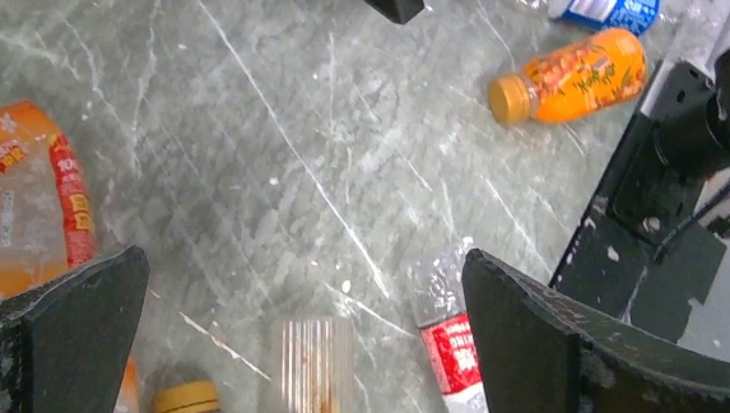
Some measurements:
### Let me know the depth of the point at [261, 226]. (in inches)
~15.7 in

### How far is the point at [465, 26] beyond the point at [347, 233] as seen from the camera, in inches?
~3.6 in

### Now determine: the point at [548, 374] or the point at [697, 286], which is farther from the camera?
the point at [697, 286]

